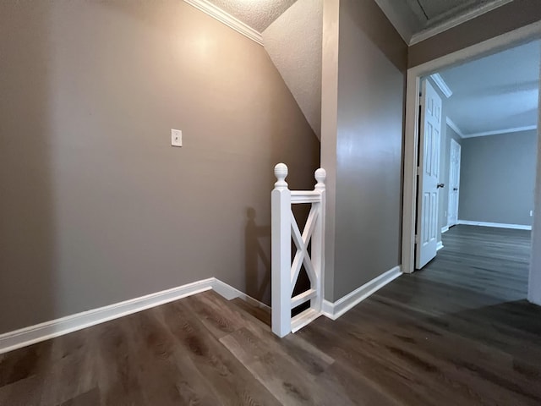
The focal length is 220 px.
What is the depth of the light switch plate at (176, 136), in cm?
156.4
